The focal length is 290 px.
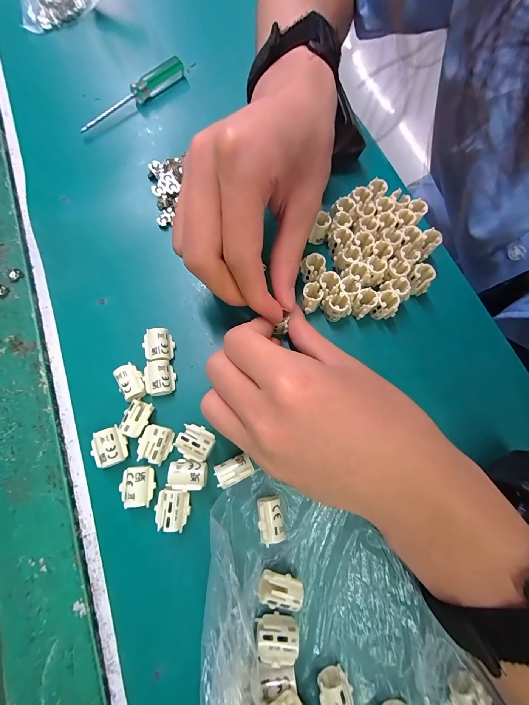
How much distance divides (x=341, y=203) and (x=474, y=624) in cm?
25.5

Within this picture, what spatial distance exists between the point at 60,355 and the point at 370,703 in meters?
0.274

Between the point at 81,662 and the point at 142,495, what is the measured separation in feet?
0.288

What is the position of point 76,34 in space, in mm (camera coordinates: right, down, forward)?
(-199, -337, 306)

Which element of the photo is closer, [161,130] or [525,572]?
[525,572]

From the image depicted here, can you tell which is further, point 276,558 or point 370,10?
point 370,10

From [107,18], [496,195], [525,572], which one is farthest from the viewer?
[107,18]

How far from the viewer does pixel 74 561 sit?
6.60 inches

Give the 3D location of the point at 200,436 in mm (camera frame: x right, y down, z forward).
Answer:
(-40, 53, 180)

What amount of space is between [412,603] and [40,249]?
35.1 cm

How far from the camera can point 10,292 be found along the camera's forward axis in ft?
0.707

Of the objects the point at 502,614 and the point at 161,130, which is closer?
the point at 502,614

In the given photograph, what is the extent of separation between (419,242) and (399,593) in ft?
0.745

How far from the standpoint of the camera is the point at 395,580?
0.547 ft

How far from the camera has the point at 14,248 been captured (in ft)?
0.741

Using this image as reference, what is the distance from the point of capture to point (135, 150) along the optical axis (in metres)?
0.260

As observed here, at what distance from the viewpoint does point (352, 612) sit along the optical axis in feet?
0.527

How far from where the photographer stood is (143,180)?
0.819 ft

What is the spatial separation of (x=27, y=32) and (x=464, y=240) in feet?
1.597

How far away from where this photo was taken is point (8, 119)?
264 millimetres

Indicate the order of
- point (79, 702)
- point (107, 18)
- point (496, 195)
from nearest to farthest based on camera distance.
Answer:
1. point (79, 702)
2. point (496, 195)
3. point (107, 18)

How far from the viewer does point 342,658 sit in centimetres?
15.5

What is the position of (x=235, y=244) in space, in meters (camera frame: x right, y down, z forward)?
(-0.015, -0.056, 0.150)
